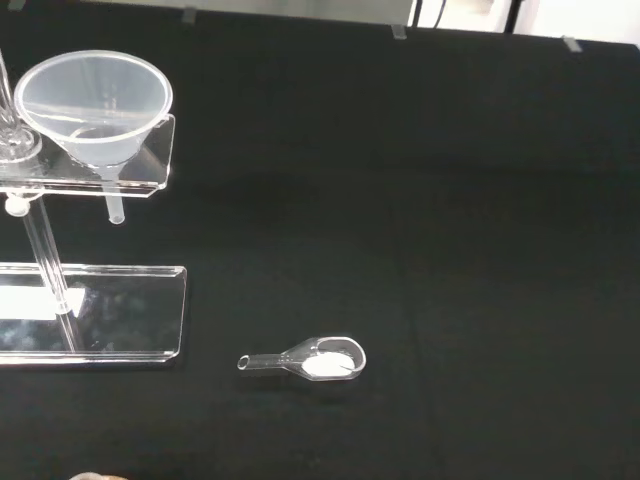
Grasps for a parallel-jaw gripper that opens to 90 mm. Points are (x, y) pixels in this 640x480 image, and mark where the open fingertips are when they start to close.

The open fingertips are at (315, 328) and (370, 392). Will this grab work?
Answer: Yes

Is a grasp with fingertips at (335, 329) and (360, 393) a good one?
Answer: Yes

